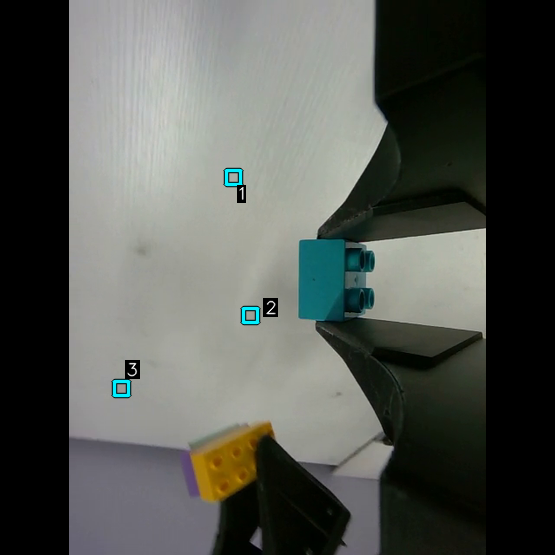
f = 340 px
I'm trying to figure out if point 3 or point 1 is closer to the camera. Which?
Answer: Point 1
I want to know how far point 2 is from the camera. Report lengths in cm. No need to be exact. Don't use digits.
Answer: Thirty-nine centimetres
